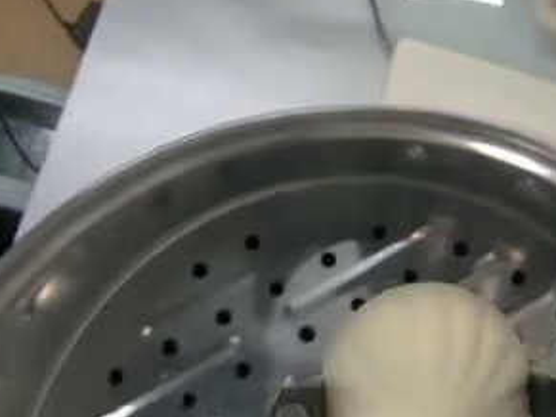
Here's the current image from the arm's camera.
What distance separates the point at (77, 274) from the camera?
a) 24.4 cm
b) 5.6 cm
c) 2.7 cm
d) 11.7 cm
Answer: a
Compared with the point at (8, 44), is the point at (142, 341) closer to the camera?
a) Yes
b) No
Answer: a
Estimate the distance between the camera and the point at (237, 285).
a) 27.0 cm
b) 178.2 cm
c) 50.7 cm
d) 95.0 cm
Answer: a
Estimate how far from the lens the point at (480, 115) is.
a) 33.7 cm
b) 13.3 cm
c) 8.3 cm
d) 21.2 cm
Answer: d
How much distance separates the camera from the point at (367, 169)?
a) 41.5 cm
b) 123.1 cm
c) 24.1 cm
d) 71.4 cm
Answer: c
